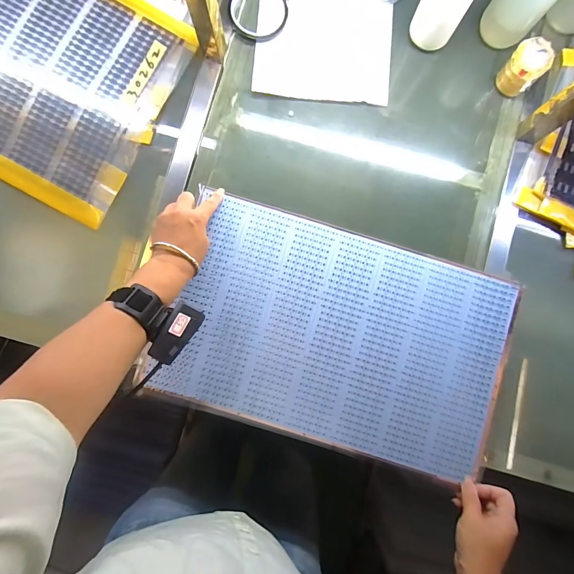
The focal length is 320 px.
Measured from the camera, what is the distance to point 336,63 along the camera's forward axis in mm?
504

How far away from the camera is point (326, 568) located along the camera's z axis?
1054 millimetres

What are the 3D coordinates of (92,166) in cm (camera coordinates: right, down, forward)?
(-29.0, -17.9, 47.7)

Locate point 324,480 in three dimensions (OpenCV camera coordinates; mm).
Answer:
(134, 690, 1144)

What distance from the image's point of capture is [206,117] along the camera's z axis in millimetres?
498

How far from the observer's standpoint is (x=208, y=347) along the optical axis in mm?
471

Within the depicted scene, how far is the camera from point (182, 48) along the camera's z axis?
489 mm

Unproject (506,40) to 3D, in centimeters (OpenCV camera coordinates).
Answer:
(33.6, -37.7, 48.9)

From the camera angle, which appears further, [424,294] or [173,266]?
[424,294]

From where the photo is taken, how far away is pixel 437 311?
1.581ft

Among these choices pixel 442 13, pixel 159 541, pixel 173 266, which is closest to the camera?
pixel 159 541

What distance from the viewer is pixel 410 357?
18.81 inches

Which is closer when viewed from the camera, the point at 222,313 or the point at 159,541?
the point at 159,541

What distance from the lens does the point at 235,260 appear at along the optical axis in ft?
1.577

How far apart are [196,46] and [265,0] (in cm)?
13.3

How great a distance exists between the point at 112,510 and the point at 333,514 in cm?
75.7

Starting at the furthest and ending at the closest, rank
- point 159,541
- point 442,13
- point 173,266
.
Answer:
1. point 442,13
2. point 173,266
3. point 159,541

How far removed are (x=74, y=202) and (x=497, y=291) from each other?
0.646m

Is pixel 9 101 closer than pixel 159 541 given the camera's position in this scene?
No

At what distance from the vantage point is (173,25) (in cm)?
48.6

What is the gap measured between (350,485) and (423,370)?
32.56 inches

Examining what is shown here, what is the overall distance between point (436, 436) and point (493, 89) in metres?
0.546

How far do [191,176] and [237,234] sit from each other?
4.52 inches
